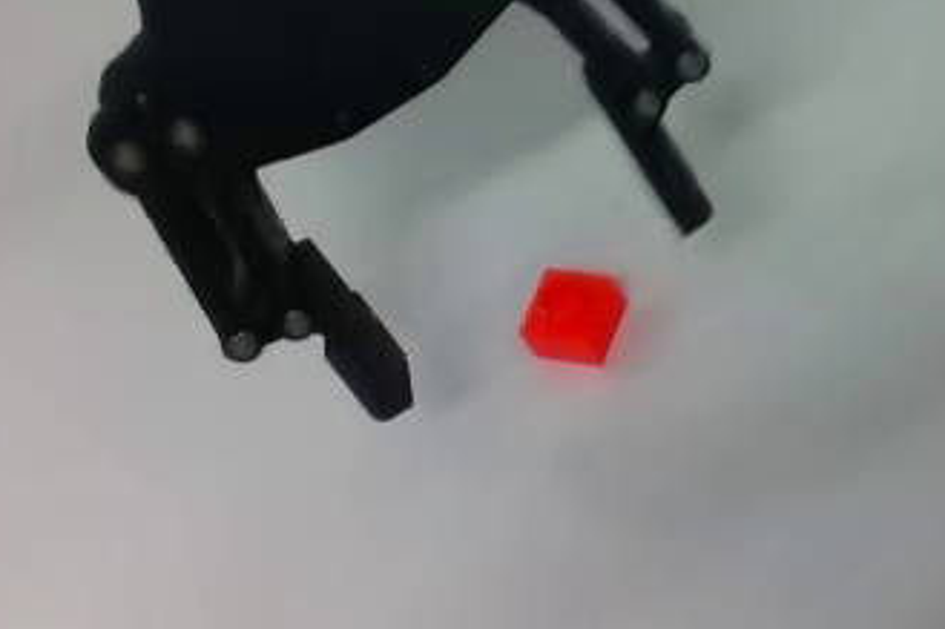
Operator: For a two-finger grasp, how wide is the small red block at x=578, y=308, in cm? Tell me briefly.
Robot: The small red block at x=578, y=308: about 1.8 centimeters.
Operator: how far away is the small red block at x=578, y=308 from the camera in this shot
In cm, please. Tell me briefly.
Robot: About 34.2 centimeters.
